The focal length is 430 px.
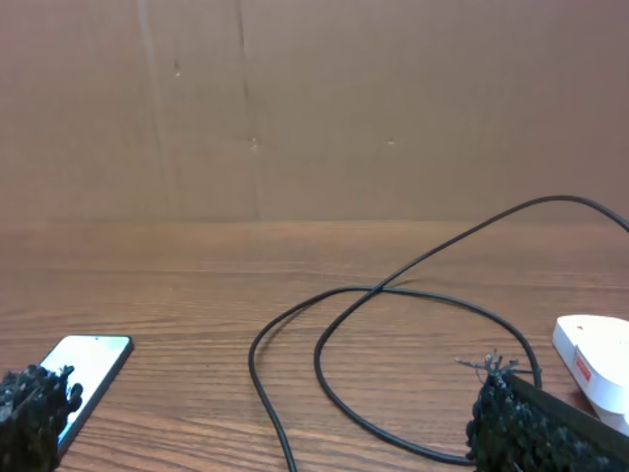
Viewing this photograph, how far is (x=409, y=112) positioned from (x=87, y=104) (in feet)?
1.555

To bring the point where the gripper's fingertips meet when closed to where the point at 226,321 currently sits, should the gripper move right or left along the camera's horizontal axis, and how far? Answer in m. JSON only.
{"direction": "left", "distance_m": 0.081}

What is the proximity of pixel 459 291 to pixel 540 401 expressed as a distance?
0.399 metres

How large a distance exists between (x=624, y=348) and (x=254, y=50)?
50.2 cm

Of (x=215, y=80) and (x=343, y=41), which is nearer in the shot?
(x=343, y=41)

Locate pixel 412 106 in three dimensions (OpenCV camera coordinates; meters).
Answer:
(0.126, -0.168, 0.567)

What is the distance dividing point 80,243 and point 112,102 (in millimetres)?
217

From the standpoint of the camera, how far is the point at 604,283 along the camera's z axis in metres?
0.463

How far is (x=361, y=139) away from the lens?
591 millimetres

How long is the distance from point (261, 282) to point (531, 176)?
0.382 m

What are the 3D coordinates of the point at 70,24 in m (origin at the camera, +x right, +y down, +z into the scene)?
(-0.348, -0.302, 0.571)

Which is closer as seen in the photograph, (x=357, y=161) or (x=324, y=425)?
(x=324, y=425)

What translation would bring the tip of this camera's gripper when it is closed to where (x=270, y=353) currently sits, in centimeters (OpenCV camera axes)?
(-3.1, 7.1, 28.8)

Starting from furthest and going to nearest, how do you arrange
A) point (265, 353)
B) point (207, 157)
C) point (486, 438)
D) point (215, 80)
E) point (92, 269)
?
1. point (207, 157)
2. point (215, 80)
3. point (92, 269)
4. point (265, 353)
5. point (486, 438)

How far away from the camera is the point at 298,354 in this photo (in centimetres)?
38.0

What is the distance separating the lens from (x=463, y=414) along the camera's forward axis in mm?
319

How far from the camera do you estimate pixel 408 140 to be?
0.585 meters

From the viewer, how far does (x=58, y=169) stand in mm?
668

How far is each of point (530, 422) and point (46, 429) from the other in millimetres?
94

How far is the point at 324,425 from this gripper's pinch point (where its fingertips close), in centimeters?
24.1

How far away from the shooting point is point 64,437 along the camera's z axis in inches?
11.71

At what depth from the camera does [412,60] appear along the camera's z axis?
21.39 inches

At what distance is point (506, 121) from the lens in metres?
0.561

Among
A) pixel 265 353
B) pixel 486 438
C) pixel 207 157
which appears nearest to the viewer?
pixel 486 438

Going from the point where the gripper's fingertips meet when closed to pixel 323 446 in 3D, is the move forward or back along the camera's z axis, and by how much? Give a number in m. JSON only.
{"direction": "forward", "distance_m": 0.201}

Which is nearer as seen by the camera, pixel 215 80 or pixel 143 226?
pixel 215 80

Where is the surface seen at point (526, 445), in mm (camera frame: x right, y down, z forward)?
(39, 39, 82)
